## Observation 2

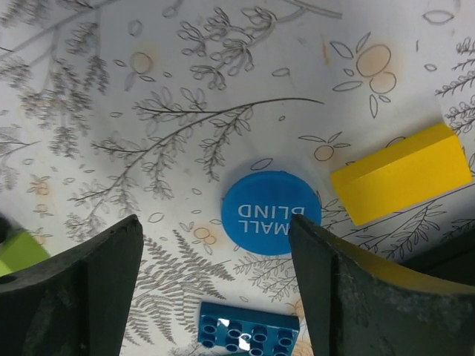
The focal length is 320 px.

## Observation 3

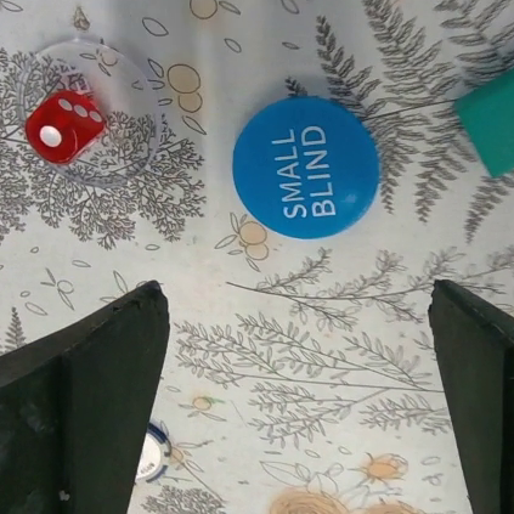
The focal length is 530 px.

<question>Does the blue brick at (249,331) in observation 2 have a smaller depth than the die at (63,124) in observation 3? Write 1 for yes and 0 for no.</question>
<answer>0</answer>
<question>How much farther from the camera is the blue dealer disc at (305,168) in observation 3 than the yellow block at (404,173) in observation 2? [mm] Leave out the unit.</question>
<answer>44</answer>
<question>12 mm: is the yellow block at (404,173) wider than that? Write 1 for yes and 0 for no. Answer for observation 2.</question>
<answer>1</answer>
